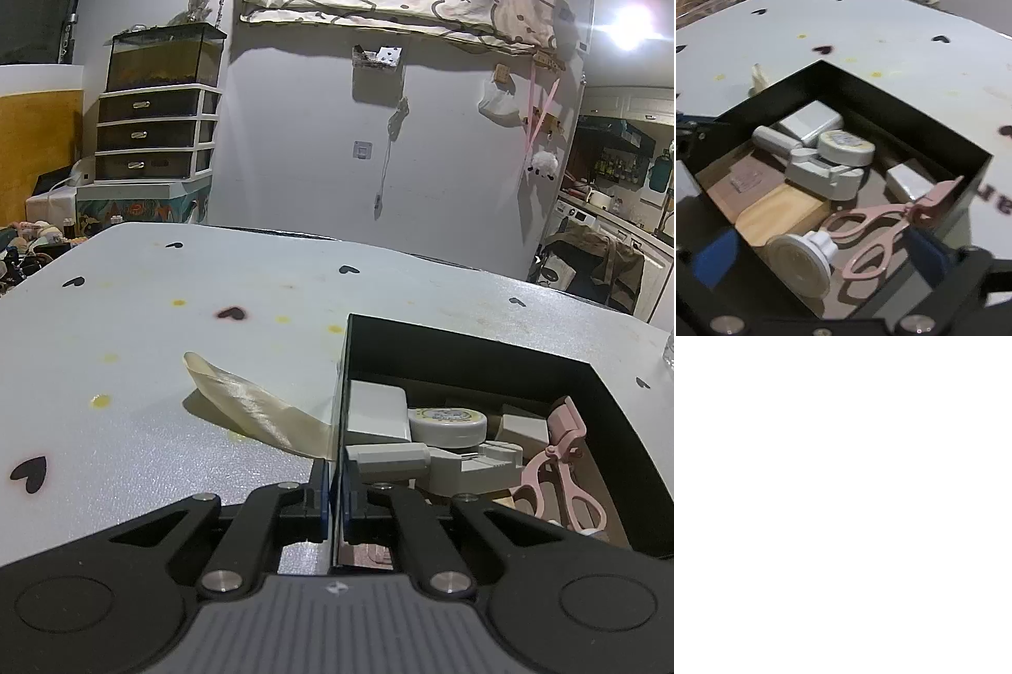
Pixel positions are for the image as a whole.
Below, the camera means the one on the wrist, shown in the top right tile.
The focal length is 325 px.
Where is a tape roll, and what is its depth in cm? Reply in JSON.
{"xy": [846, 148], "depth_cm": 28.3}
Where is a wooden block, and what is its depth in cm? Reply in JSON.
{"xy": [783, 211], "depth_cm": 25.2}
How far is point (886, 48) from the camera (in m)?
0.475
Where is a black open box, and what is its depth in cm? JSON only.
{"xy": [931, 128], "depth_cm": 26.4}
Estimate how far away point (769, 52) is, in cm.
48.4
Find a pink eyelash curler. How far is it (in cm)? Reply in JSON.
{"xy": [881, 210], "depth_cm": 26.5}
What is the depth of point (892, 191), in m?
0.286
